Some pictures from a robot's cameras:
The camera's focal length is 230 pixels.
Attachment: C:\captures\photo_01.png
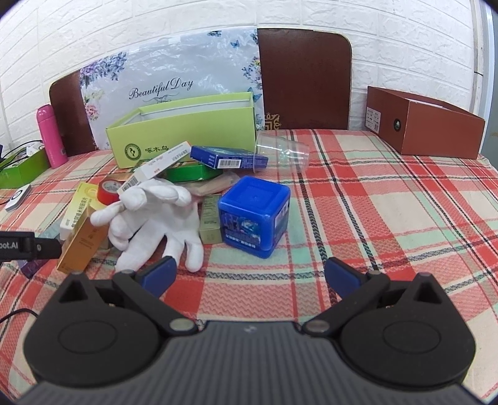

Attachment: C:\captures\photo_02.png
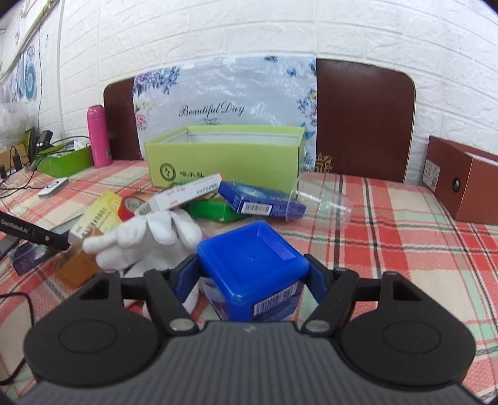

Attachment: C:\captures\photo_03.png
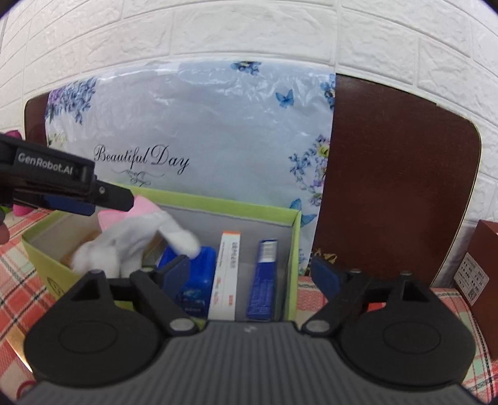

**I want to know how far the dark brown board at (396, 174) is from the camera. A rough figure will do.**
approx. 22cm

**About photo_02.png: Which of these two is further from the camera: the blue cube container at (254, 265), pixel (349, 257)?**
pixel (349, 257)

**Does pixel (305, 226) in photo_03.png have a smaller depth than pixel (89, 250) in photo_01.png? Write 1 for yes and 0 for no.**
0

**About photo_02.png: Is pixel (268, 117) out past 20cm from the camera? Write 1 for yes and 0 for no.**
1

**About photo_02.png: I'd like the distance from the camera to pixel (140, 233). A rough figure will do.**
approx. 17cm

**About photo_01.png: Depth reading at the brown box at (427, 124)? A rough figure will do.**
approx. 33cm

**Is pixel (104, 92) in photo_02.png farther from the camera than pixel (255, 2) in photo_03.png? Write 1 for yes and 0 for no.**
1

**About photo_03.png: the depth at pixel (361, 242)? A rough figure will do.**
approx. 26cm

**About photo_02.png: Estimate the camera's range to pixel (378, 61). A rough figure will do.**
approx. 36cm

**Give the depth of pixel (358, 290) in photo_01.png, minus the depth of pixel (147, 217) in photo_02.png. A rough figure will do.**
-13cm

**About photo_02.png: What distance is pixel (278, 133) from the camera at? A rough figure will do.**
approx. 47cm

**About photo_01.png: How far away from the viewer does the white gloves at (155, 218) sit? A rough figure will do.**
approx. 22cm

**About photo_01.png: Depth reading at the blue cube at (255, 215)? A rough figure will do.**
approx. 19cm

